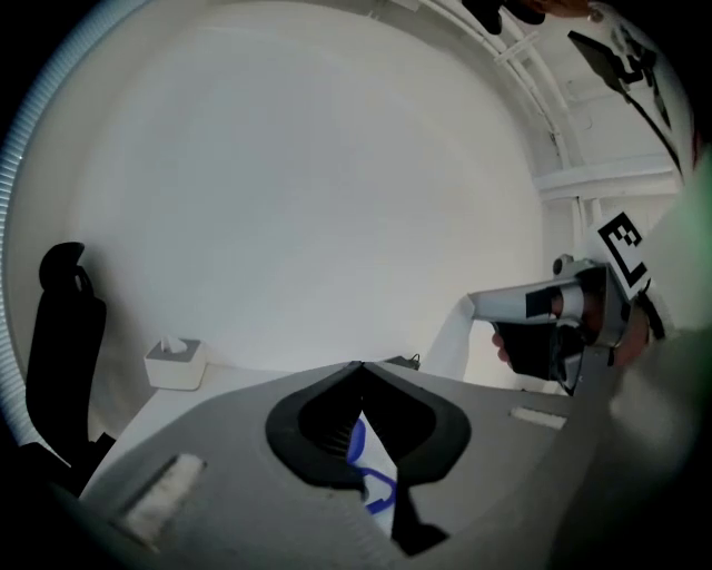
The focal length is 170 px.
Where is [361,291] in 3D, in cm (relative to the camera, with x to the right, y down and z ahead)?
(1.3, 2.5, 46.9)

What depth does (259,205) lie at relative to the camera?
361 mm

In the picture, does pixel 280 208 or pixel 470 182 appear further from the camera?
pixel 470 182

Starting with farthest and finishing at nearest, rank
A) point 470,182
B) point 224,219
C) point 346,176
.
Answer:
point 470,182, point 346,176, point 224,219

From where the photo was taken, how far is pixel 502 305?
111 millimetres

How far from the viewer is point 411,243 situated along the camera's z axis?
0.51 metres

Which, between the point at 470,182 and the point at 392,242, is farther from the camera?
the point at 470,182

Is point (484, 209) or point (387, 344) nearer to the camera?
point (387, 344)

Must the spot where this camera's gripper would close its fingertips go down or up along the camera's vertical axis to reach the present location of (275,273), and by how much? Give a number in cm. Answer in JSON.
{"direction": "up", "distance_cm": 7.5}

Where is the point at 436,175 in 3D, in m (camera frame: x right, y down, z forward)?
(0.294, -0.393, 0.521)

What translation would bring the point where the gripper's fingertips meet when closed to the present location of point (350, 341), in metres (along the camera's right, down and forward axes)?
(-0.024, 0.120, 0.365)

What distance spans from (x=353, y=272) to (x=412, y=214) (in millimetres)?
269

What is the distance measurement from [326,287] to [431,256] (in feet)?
1.19

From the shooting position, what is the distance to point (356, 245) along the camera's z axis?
451mm

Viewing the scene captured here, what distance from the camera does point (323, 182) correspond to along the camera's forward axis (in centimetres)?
40.3

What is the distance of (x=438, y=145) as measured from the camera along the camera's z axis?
0.52m

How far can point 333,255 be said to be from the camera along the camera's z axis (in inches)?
17.08

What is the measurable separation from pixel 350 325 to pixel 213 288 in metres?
0.38

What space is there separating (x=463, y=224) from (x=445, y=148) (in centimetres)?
32.4

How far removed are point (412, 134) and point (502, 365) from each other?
138.2cm

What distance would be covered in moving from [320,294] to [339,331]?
0.391ft

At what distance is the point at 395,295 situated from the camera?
19.95 inches

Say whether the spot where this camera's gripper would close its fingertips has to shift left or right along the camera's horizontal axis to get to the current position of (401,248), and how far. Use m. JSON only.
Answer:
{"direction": "right", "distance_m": 0.128}

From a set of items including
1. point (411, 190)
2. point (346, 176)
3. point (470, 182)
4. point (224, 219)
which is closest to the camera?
point (224, 219)

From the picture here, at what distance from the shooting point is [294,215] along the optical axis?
39.1cm

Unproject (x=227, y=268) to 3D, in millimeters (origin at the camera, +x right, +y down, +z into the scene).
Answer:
(-316, -33, 352)

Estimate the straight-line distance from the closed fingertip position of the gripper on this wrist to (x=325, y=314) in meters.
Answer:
0.35
